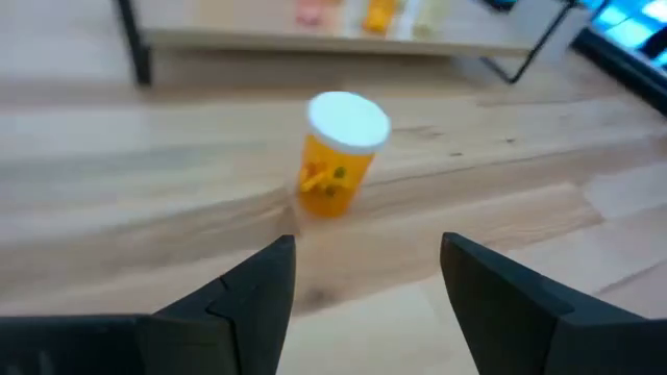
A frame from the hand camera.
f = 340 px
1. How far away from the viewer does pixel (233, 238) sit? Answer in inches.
7.7 inches
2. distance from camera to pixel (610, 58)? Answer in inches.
20.3 inches
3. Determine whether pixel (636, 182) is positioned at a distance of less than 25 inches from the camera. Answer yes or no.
yes
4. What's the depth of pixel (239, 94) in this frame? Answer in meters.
0.280 meters
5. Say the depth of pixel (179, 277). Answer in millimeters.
174 millimeters
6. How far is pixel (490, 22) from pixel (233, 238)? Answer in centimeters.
39.5 centimeters
